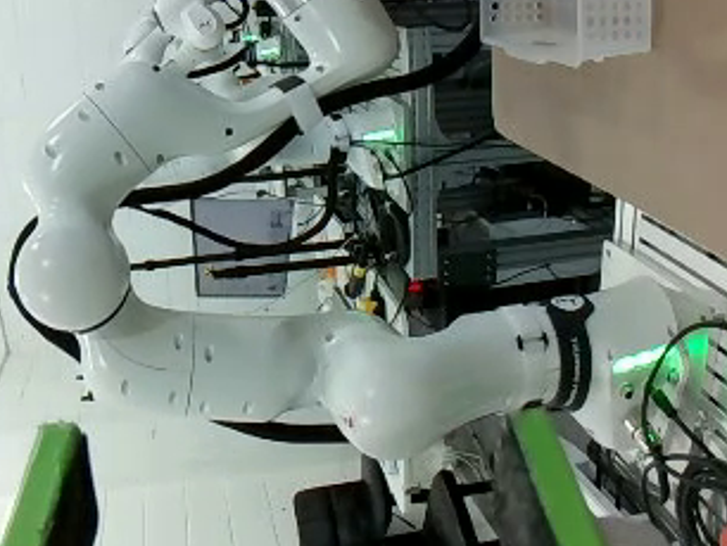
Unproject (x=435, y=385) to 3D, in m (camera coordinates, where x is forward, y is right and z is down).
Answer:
(0.816, 0.070, 0.107)

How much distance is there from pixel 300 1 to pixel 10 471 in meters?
3.604

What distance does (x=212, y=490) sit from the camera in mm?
3590

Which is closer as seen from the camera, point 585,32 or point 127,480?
point 585,32

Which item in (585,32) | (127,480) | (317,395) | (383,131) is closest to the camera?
(585,32)

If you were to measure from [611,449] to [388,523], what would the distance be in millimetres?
1912

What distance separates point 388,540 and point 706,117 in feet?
7.787

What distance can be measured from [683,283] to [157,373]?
1.837ft

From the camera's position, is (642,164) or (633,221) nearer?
(642,164)

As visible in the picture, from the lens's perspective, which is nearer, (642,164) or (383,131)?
(642,164)

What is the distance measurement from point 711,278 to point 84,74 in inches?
151.24

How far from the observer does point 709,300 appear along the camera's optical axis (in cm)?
86.2

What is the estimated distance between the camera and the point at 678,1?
61.9 centimetres

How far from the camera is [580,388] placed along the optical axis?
897 millimetres

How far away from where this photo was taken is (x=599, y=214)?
2312 millimetres

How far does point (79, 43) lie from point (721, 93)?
3.981 meters

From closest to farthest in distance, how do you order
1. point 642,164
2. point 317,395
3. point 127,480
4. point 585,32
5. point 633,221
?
point 585,32
point 642,164
point 317,395
point 633,221
point 127,480

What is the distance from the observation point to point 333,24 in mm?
820

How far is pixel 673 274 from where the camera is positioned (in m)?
0.921

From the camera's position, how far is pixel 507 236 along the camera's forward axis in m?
2.263

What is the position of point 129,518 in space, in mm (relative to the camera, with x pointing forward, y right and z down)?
(3398, -949, 1032)

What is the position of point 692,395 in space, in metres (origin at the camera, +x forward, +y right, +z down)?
(0.884, 0.357, 0.133)

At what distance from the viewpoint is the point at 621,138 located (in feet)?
2.435
